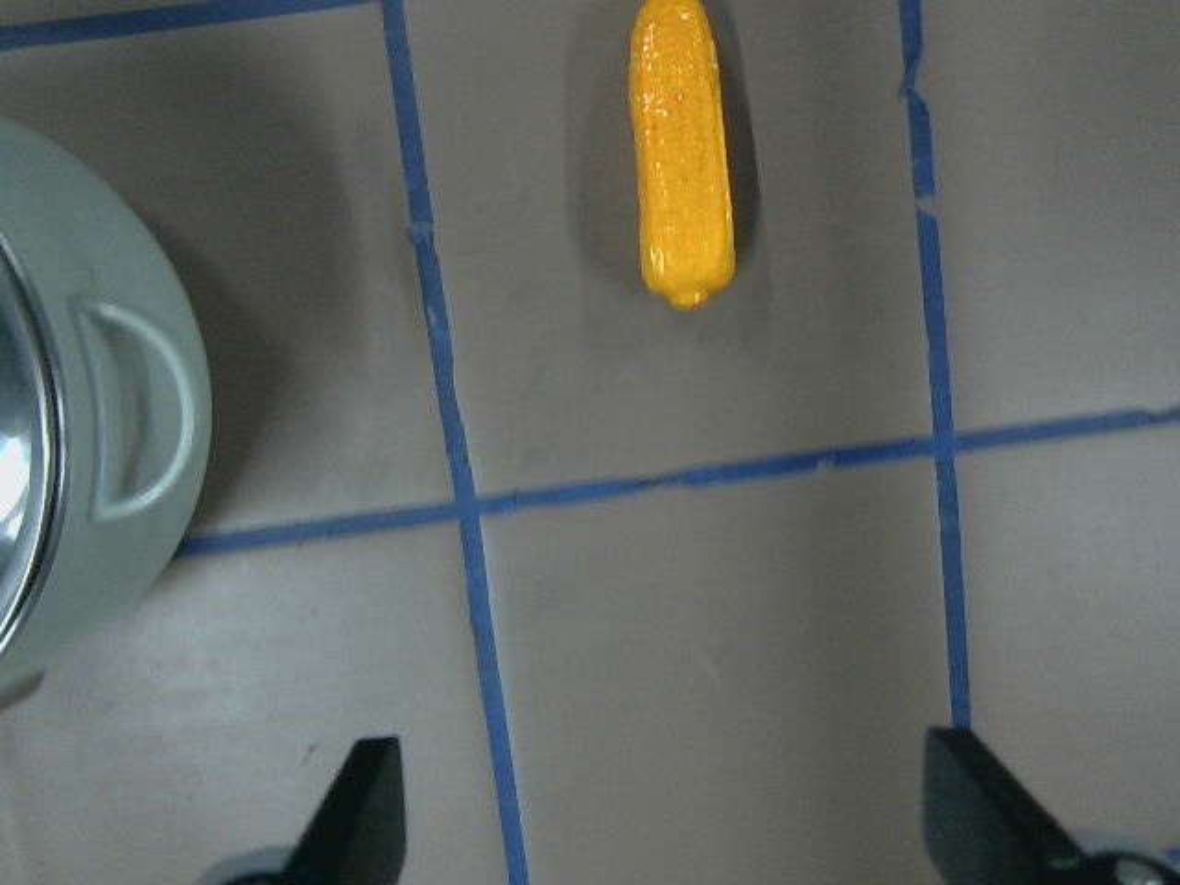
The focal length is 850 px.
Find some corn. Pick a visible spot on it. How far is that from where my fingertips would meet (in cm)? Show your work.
Where the fingertips would meet: at (658, 757), depth: about 16.0 cm
Corn: at (686, 212), depth: about 36.2 cm
Forward = object depth - fingertip depth = 36.2 - 16.0 = 20.2 cm
Right of the fingertips: about 2.6 cm
Down from the fingertips: about -15.5 cm
Straight-line distance = sqrt(forward^2 + right^2 + down^2) = sqrt(20.2^2 + 2.6^2 + (-15.5)^2) = 25.6 cm
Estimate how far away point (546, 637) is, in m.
0.422
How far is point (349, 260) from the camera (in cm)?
39.4
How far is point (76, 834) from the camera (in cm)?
42.5
